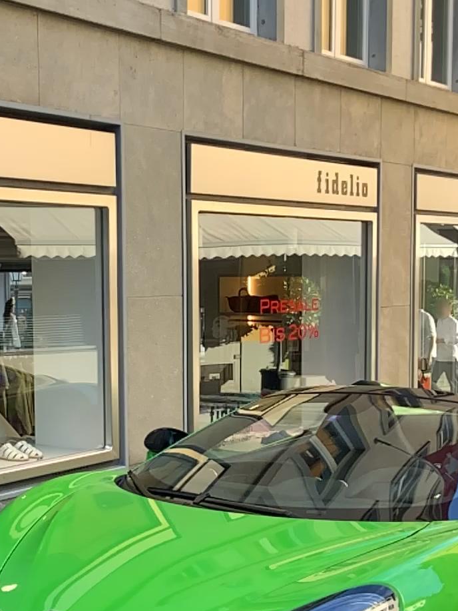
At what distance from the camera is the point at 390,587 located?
2975 mm

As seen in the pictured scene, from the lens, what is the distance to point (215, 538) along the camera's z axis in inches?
131

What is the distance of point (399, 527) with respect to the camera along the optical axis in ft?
11.2

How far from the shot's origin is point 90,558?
3346 millimetres
